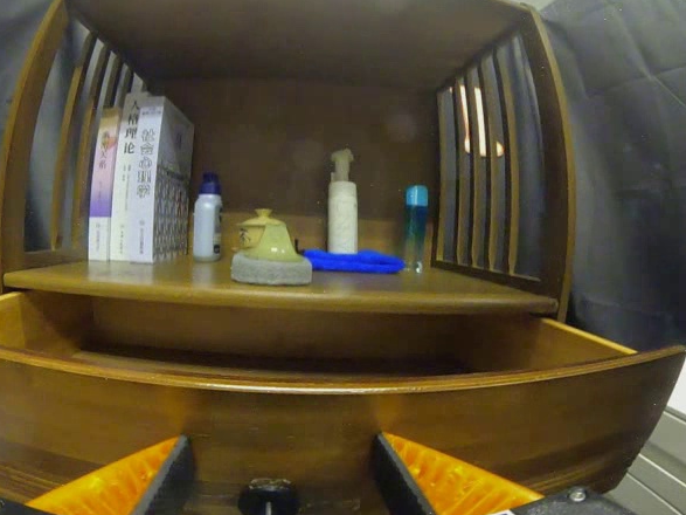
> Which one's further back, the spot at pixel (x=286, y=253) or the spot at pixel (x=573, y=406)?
spot at pixel (x=286, y=253)
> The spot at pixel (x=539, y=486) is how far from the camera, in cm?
16.0
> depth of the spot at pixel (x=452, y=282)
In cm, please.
43.1
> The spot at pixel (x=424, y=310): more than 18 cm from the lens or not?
yes
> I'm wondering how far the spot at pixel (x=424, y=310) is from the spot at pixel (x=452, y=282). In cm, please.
13.6
